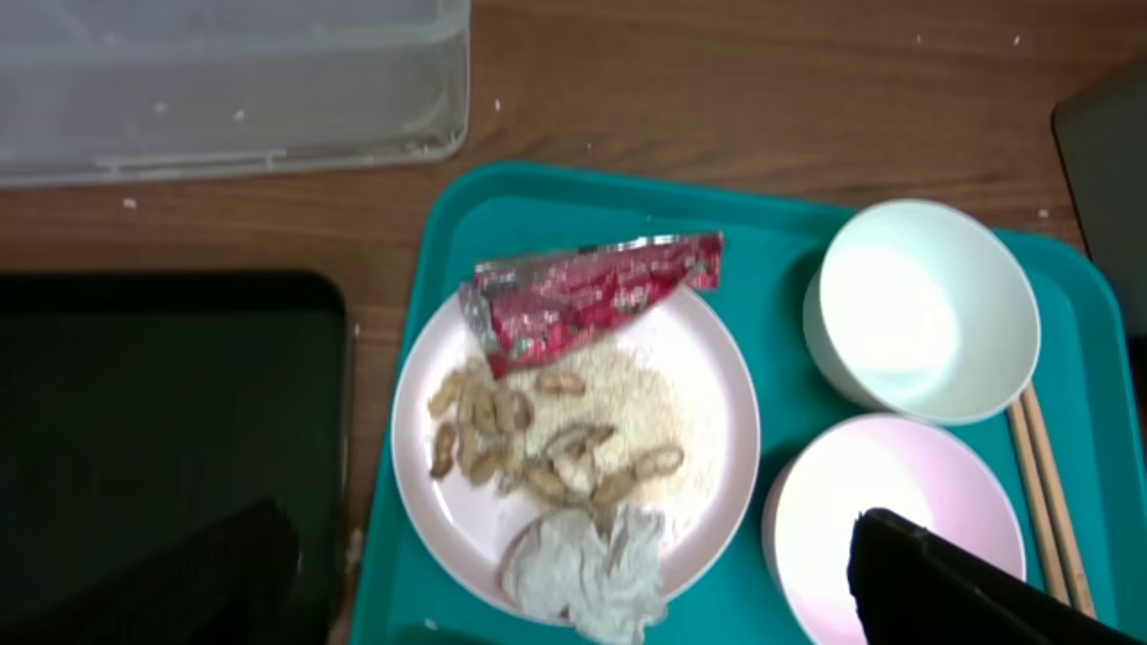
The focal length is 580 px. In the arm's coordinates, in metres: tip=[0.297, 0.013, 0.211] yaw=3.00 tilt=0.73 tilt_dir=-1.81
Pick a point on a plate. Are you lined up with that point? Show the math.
Plate: at (468, 520)
Spot straight below the gripper: (536, 502)
Gap right in the image ≈ -0.034 m
Gap up in the image ≈ -0.009 m
Image right, in the arm's axes = (cos(yaw), sin(yaw)) = (cos(3.00), sin(3.00)) = (-0.990, 0.141)
Image up, in the arm's axes = (-sin(yaw), cos(yaw)) = (-0.141, -0.990)
Move = gap right · image right + gap up · image up = -0.034 · (-0.990, 0.141) + (-0.009) · (-0.141, -0.990) = (0.035, 0.004) m
New position = tip + move = (0.297, 0.013) + (0.035, 0.004) = (0.332, 0.017) m
Distance to move = √(0.035² + 0.004²) = 0.035 m
Lined up (within 0.02 m)? 0.035 ≥ 0.02, so no
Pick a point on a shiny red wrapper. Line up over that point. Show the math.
Shiny red wrapper: at (547, 301)
Spot straight below the gripper: (536, 502)
Gap right in the image ≈ 0.001 m
Gap up in the image ≈ 0.091 m
Image right, in the arm's axes = (cos(yaw), sin(yaw)) = (cos(3.00), sin(3.00)) = (-0.990, 0.141)
Image up, in the arm's axes = (-sin(yaw), cos(yaw)) = (-0.141, -0.990)
Move = gap right · image right + gap up · image up = 0.001 · (-0.990, 0.141) + 0.091 · (-0.141, -0.990) = (-0.014, -0.090) m
New position = tip + move = (0.297, 0.013) + (-0.014, -0.090) = (0.283, -0.077) m
Distance to move = √((-0.014)² + (-0.090)²) = 0.091 m
Already lined up (within 0.02 m)? 0.091 ≥ 0.02, so no
